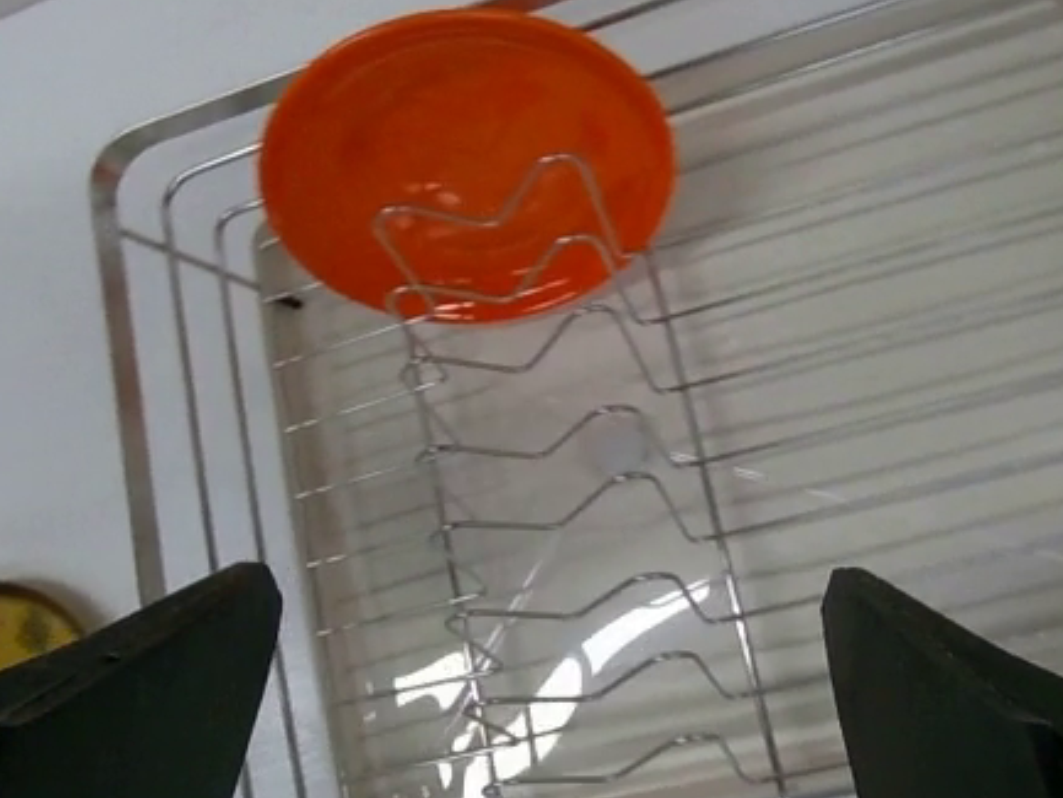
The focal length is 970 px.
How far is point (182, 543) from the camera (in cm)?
47.9
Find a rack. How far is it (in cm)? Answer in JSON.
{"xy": [931, 337], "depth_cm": 38.8}
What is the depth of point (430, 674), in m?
0.418
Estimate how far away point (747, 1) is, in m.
0.445
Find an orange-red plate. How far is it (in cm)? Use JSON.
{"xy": [433, 114], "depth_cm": 32.8}
